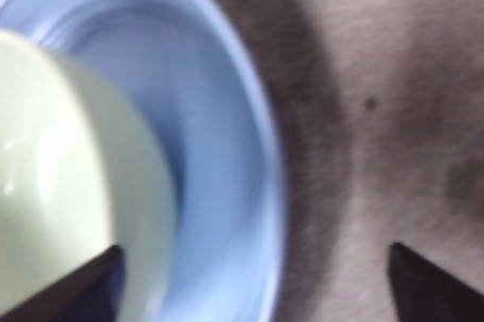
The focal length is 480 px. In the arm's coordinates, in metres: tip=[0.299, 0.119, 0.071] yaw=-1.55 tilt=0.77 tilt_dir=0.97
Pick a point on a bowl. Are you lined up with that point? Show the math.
Bowl: at (10, 187)
Where the gripper would land if lowered vertically: (340, 240)
Error right in the image ≈ -0.152 m
Error up in the image ≈ 0.012 m
Image right, in the arm's axes = (cos(yaw), sin(yaw)) = (cos(-1.55), sin(-1.55)) = (0.021, -1.000)
Image up, in the arm's axes = (-sin(yaw), cos(yaw)) = (1.000, 0.021)
Move = error right · image right + error up · image up = -0.152 · (0.021, -1.000) + 0.012 · (1.000, 0.021) = (0.009, 0.152) m
Target = tip + move = (0.299, 0.119) + (0.009, 0.152) = (0.308, 0.271) m
Length of the move = √(0.009² + 0.152²) = 0.152 m
Lined up (within 0.02 m)? 0.152 ≥ 0.02, so no
